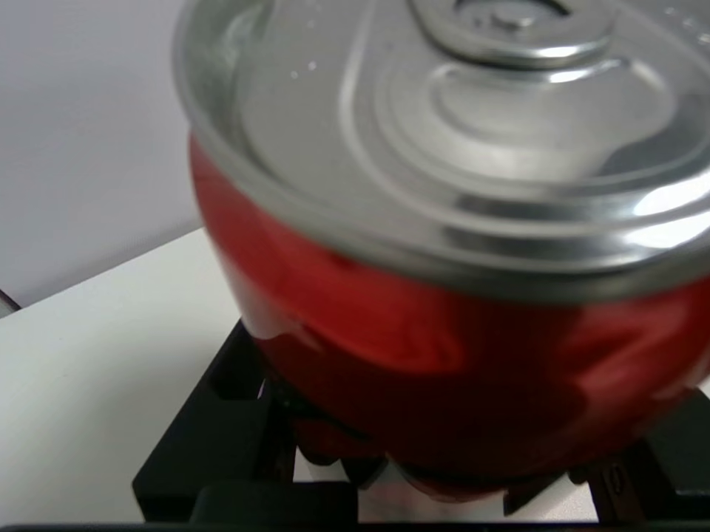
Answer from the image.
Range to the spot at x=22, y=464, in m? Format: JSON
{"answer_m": 0.172}
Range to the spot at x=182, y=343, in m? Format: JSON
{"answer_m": 0.200}
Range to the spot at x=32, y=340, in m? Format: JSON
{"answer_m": 0.203}
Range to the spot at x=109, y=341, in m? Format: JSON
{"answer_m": 0.202}
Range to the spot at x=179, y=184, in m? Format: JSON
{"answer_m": 0.215}
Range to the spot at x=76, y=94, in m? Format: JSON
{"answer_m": 0.171}
